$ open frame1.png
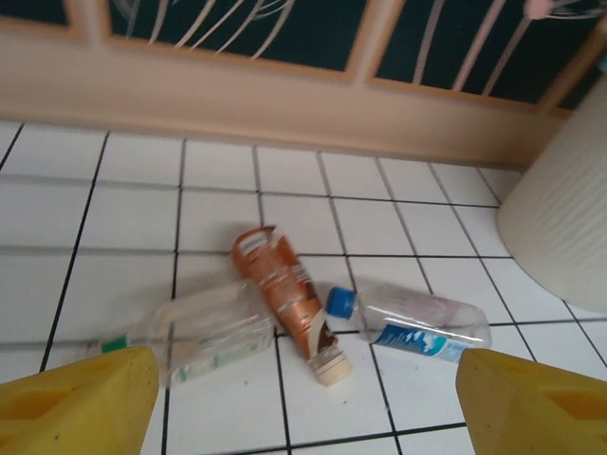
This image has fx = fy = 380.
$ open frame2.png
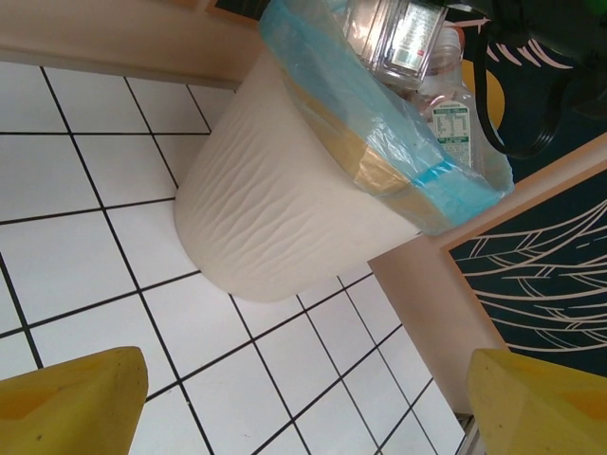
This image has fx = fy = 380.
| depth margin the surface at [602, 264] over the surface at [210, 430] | 14.9 centimetres. |
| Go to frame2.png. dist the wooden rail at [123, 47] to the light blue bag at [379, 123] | 44.8 centimetres. |
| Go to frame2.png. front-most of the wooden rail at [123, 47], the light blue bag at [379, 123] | The light blue bag. |
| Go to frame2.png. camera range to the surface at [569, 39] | 15.2 centimetres. |
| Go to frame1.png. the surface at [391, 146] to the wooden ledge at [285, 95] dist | 21.1 centimetres. |
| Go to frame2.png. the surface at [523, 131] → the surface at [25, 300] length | 64.3 centimetres. |
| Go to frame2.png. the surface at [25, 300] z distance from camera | 32.1 centimetres. |
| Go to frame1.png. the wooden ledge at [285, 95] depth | 54.8 centimetres. |
